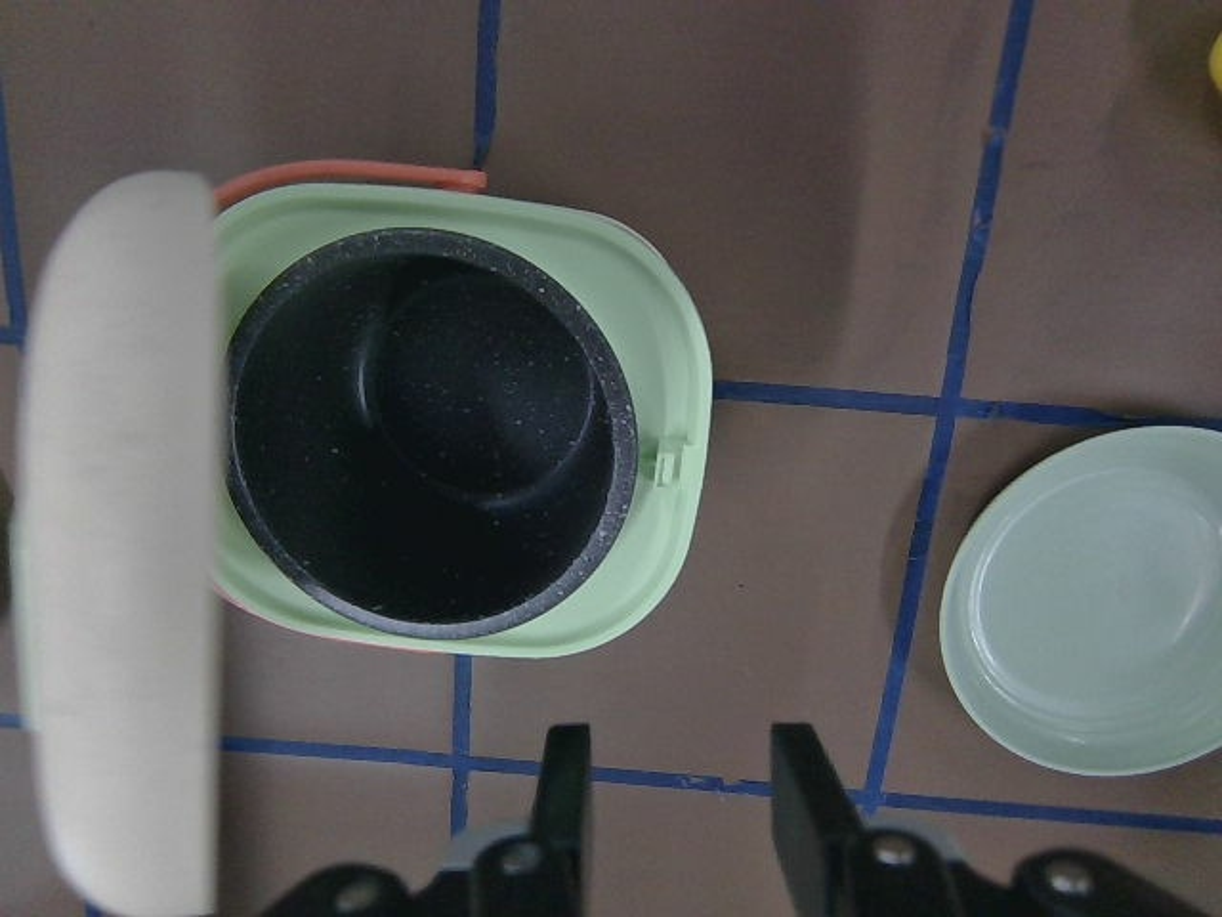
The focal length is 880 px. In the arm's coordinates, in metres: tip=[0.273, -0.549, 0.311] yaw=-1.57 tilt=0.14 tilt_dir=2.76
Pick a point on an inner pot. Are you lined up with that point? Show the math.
Inner pot: at (411, 440)
Where the gripper would land: (673, 529)
Gap right in the image ≈ -0.125 m
Gap up in the image ≈ 0.008 m
Image right, in the arm's axes = (cos(yaw), sin(yaw)) = (cos(-1.57), sin(-1.57)) = (0.001, -1.000)
Image up, in the arm's axes = (-sin(yaw), cos(yaw)) = (1.000, 0.001)
Move = gap right · image right + gap up · image up = -0.125 · (0.001, -1.000) + 0.008 · (1.000, 0.001) = (0.008, 0.125) m
New position = tip + move = (0.273, -0.549) + (0.008, 0.125) = (0.281, -0.424) m
Distance to move = √(0.008² + 0.125²) = 0.125 m
Lined up (within 0.02 m)? 0.125 ≥ 0.02, so no
